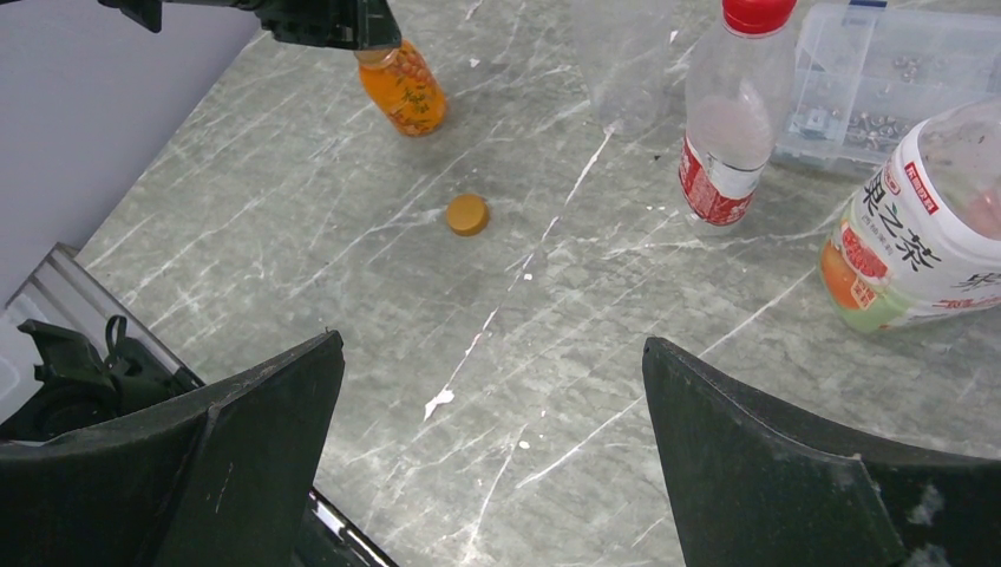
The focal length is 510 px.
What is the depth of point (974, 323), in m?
0.358
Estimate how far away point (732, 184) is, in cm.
32.7
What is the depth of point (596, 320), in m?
0.429
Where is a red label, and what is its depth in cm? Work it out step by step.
Pixel: (720, 212)
Endpoints: (680, 166), (742, 218)
Size in pixels = √((742 − 680)² + (218 − 166)²) = 81 px
Real size ≈ 5.8 cm
Distance = focal length × real size ÷ size in pixels = 510 × 5.8 ÷ 81 = 36.5 cm
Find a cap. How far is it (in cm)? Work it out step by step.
Pixel: (468, 213)
Endpoints: (453, 229), (483, 199)
Size in pixels = √((483 − 453)² + (229 − 199)²) = 42 px
Real size ≈ 4.0 cm
Distance = focal length × real size ÷ size in pixels = 510 × 4.0 ÷ 42 = 48.6 cm
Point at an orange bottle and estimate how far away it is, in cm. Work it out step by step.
Pixel: (398, 79)
Endpoints: (375, 102), (429, 70)
Size in pixels = √((429 − 375)² + (102 − 70)²) = 63 px
Real size ≈ 6.0 cm
Distance = focal length × real size ÷ size in pixels = 510 × 6.0 ÷ 63 = 48.6 cm
